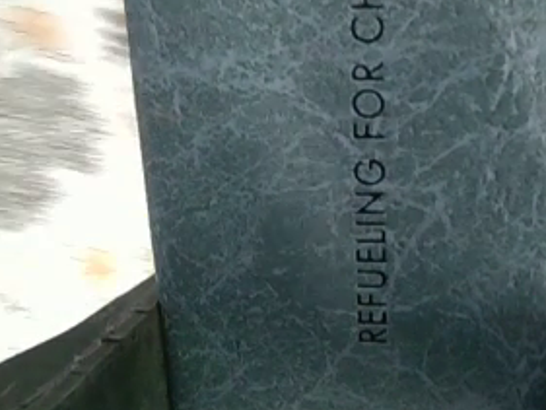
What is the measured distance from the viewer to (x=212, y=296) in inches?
4.76

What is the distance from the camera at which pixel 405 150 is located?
107 mm

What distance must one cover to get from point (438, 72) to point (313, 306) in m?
0.04

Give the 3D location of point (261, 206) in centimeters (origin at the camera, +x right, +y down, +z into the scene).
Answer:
(-0.1, 0.0, 11.4)

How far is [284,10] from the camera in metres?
0.10

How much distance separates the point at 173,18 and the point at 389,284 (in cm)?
5.0

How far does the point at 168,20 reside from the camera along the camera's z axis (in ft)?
0.35

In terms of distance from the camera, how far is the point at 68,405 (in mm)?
95

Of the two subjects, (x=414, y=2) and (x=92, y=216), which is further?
(x=92, y=216)

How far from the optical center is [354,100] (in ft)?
0.35

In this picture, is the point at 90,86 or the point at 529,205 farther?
the point at 90,86

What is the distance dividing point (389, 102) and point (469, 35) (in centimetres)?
1.4

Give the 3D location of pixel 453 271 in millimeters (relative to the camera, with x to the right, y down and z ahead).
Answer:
(27, 10, 112)

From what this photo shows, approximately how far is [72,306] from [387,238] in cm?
22.6

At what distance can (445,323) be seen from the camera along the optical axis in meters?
0.12

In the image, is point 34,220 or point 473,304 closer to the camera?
point 473,304

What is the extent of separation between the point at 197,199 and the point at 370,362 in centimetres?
3.7

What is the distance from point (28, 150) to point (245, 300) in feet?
0.67

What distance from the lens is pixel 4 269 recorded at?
29.8 cm

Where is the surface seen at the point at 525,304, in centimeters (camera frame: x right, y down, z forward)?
(3.9, 1.5, 11.3)

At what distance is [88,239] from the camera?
0.32 metres
